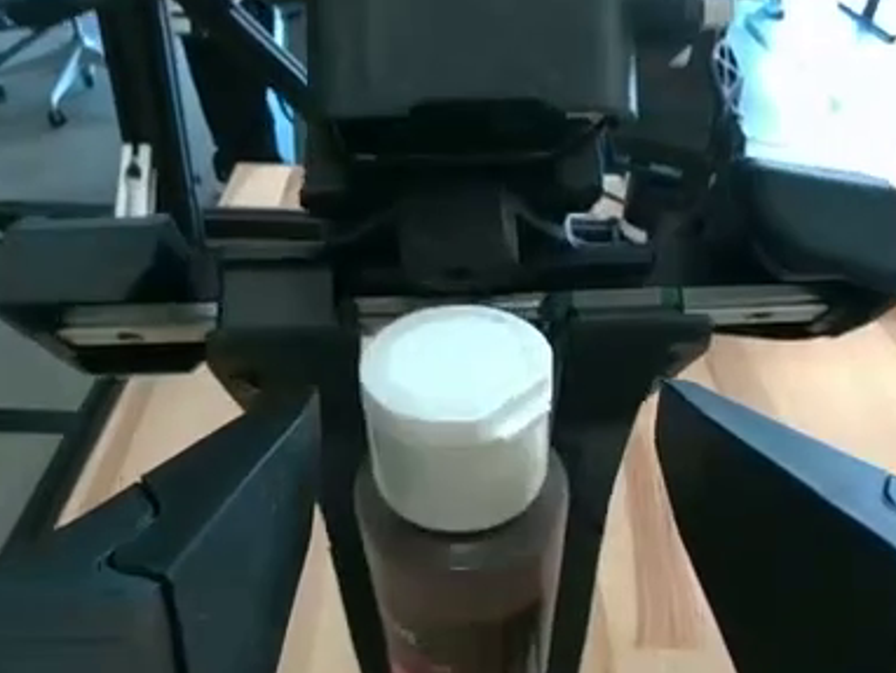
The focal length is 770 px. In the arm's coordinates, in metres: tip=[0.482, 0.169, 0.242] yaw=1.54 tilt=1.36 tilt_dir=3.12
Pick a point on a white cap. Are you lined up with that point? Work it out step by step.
White cap: at (456, 413)
Where the gripper would land, going straight down: (510, 417)
Offset right in the image ≈ -0.007 m
Offset up in the image ≈ -0.008 m
Image right, in the arm's axes = (cos(yaw), sin(yaw)) = (cos(1.54), sin(1.54)) = (0.031, 1.000)
Image up, in the arm's axes = (-sin(yaw), cos(yaw)) = (-1.000, 0.031)
Move = offset right × image right + offset up × image up = -0.007 × (0.031, 1.000) + (-0.008) × (-1.000, 0.031) = (0.008, -0.007) m
New position = tip + move = (0.482, 0.169) + (0.008, -0.007) = (0.490, 0.162) m
Length of the move = √(0.008² + (-0.007)²) = 0.011 m
Lined up (within 0.02 m)? 0.011 < 0.02, so yes
